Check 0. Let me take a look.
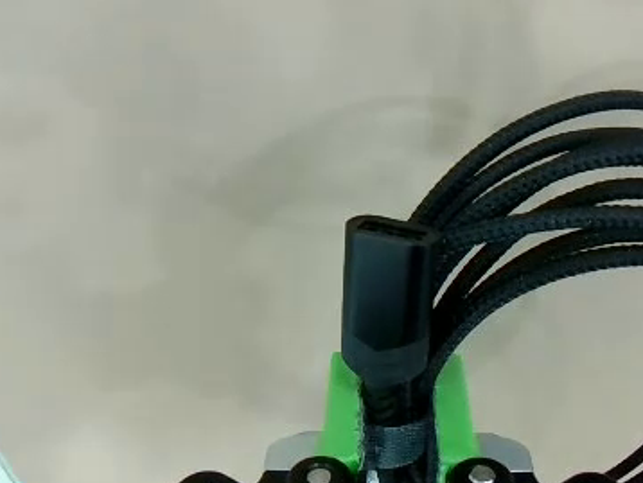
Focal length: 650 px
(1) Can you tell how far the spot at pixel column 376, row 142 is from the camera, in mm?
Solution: 219
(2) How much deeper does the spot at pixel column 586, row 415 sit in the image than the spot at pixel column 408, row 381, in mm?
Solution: 130
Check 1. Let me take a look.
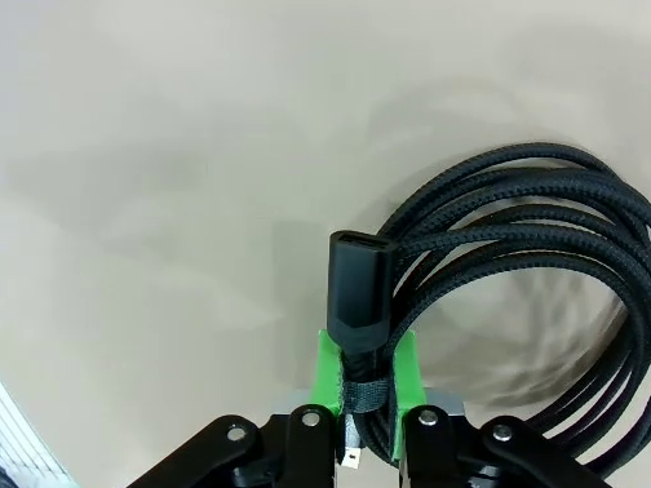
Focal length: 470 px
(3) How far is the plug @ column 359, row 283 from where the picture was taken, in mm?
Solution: 122
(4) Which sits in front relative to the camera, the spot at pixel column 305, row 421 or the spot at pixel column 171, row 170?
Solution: spot at pixel column 305, row 421
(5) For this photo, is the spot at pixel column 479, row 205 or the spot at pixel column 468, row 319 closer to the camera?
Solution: spot at pixel column 479, row 205
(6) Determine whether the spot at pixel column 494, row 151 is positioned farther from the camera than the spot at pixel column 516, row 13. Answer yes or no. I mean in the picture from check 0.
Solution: no
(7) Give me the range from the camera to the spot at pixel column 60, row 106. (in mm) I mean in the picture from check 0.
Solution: 223
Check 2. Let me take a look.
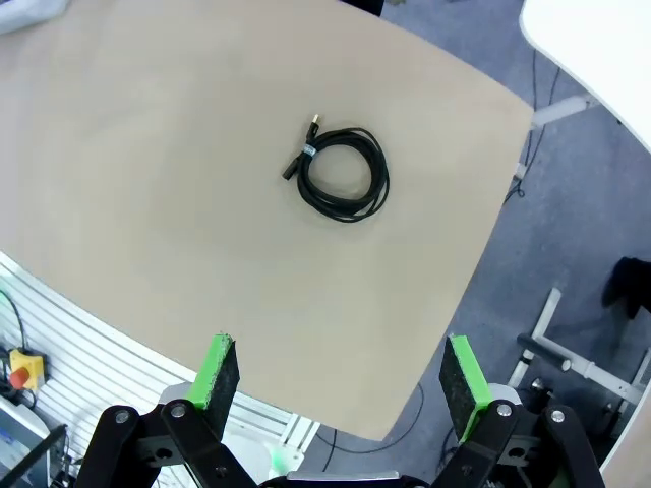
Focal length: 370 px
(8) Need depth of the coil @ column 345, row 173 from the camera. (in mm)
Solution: 500
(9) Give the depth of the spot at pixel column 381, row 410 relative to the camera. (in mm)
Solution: 532
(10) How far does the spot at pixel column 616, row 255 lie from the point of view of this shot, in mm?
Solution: 1489
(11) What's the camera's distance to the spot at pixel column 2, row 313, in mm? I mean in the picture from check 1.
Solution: 203
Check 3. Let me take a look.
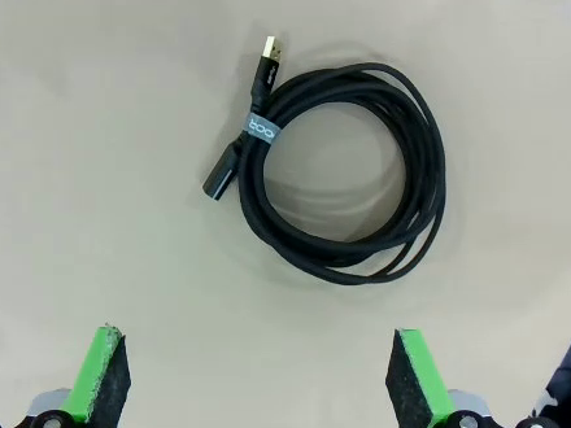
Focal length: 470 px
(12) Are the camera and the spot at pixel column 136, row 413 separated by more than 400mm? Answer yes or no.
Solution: no
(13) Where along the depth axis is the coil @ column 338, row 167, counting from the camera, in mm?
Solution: 283
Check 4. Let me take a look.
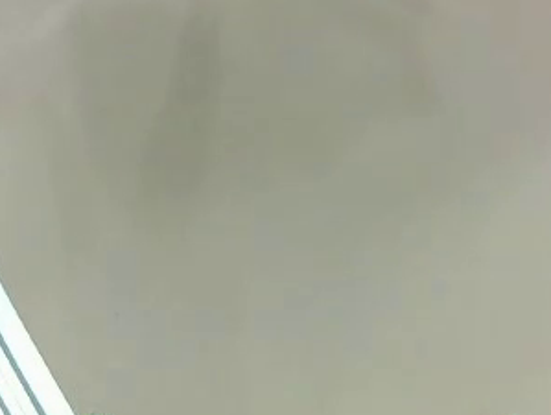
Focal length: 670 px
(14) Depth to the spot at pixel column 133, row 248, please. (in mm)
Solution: 434
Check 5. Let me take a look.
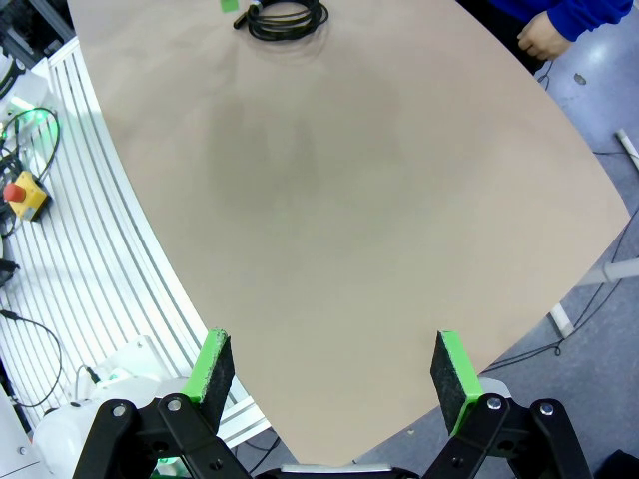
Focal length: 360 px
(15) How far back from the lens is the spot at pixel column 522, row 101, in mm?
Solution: 452
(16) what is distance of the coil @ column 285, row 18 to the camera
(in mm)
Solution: 492
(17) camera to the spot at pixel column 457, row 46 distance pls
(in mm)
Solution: 472
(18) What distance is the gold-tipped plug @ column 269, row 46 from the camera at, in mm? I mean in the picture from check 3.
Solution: 251
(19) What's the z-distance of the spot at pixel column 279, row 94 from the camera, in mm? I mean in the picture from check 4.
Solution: 456
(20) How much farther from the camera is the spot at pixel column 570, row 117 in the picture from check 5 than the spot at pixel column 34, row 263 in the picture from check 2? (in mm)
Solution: 939
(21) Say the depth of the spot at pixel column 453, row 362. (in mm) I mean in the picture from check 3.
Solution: 319
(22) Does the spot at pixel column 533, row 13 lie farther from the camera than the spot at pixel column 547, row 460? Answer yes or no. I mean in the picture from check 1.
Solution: yes
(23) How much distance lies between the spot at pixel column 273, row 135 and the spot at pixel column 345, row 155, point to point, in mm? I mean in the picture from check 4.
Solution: 50
